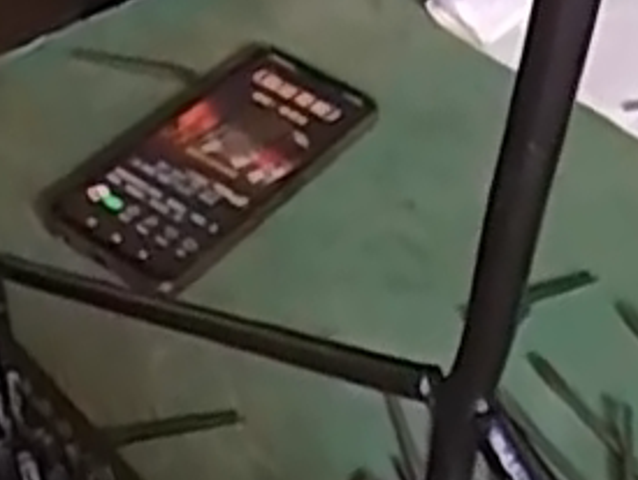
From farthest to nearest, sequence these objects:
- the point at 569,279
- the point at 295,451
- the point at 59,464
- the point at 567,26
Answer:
the point at 569,279, the point at 295,451, the point at 59,464, the point at 567,26

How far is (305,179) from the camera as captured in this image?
641 millimetres

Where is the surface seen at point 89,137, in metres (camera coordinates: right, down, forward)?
(-0.109, -0.049, 0.649)

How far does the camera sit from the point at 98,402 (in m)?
0.546

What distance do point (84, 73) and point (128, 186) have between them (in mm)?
84

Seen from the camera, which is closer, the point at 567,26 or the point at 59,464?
the point at 567,26

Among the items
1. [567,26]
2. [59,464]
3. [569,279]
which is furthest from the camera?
[569,279]

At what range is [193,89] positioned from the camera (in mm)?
678

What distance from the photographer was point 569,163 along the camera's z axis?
0.657 meters

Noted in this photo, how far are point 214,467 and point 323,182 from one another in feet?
0.530

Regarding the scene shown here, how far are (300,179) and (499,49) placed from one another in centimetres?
15.1

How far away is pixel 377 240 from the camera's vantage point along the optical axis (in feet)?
1.953

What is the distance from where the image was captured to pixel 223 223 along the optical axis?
61.5cm

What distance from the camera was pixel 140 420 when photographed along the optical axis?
54.5 centimetres

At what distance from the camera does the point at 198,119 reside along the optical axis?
0.659 m

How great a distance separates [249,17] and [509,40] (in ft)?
0.455

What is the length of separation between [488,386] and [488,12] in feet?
1.559

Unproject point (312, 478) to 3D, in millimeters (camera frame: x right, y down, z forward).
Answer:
(-3, 91, 528)

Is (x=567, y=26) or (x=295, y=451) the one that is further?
(x=295, y=451)

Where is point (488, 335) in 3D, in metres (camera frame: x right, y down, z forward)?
(0.032, 0.018, 0.264)

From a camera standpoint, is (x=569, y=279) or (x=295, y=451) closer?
(x=295, y=451)

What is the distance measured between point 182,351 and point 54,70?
0.196 metres

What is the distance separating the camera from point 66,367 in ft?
1.791
